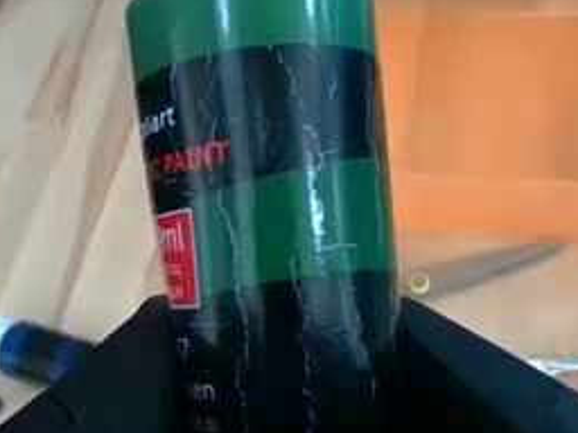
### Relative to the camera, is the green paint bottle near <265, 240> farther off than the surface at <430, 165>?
No

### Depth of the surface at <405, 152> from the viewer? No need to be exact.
46 cm

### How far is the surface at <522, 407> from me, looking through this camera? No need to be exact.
7 cm

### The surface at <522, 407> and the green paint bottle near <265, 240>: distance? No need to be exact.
3 cm

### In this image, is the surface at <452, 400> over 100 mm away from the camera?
No

